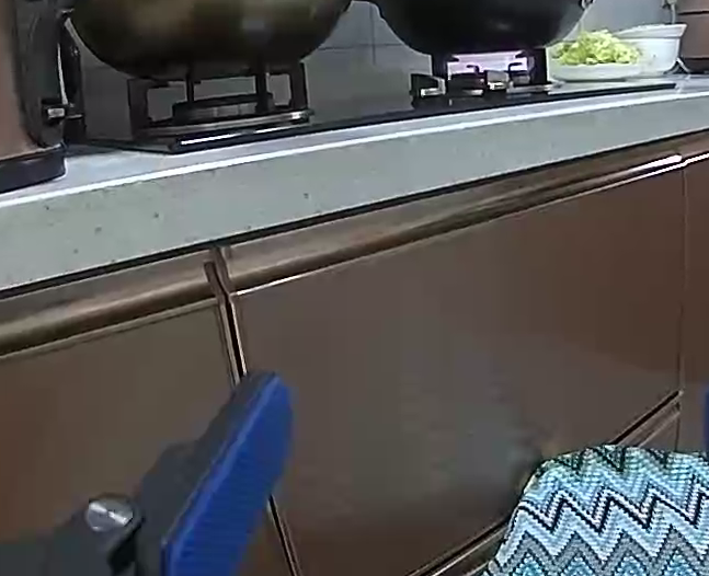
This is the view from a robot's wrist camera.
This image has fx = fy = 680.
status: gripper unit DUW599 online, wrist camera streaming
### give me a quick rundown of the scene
It's a kitchen with a pale countertop over glossy brown cabinets. Two pans sit on a black gas stove, with a plate of chopped greens and a white bowl further back on the right. A blue gripper finger and a zigzag-patterned fabric item are in the foreground.

### Is pixel <155, 268> located more distant from the camera compared to pixel <104, 122>?
no

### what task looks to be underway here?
Possibly cooking or meal prep, but it's not certain.

### Work out how far the brown cabinet doors at <445, 357> is from pixel <530, 170>.
approximately 6.9 inches

### The brown cabinet doors at <445, 357> are how far from the camera?
approximately 21.1 inches

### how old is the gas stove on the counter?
Can't tell from a photo.

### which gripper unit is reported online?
DUW599

### Now determine: pixel <246, 254> or pixel <54, 267>, which is farther from the camera?
pixel <246, 254>

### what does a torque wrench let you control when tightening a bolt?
The amount of torque applied.

